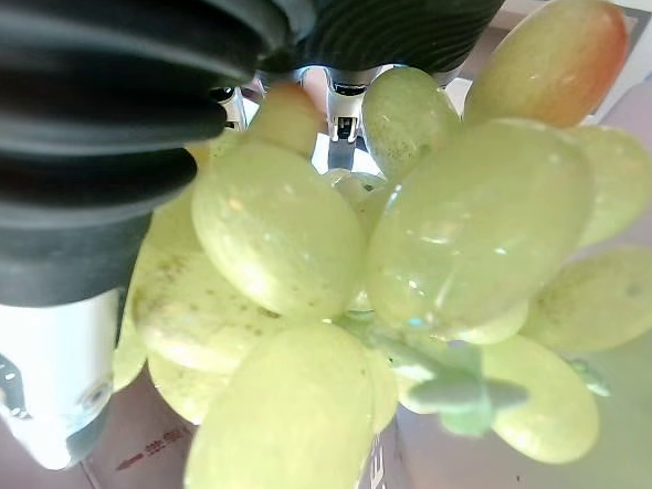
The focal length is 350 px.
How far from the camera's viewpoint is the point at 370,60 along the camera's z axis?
0.241ft

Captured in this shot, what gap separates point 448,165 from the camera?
61 mm

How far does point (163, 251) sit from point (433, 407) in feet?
0.206

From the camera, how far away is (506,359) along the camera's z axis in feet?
0.236

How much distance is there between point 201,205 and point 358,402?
0.143 ft

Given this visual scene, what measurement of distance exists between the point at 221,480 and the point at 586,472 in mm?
172

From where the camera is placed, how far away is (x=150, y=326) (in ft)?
0.207

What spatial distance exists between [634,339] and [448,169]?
130 millimetres

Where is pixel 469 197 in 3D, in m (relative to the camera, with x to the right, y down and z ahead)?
(0.023, -0.008, 0.057)

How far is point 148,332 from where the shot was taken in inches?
2.49

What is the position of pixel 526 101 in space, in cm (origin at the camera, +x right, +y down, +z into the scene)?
(3.4, -2.5, 6.2)

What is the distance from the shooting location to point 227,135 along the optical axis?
69 mm

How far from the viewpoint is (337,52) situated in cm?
7.0

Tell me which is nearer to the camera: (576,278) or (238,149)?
(238,149)

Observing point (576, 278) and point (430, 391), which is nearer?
point (430, 391)

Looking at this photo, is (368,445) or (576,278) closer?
(368,445)

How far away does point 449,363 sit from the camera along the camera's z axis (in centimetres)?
7.0

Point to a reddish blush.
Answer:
(558, 55)
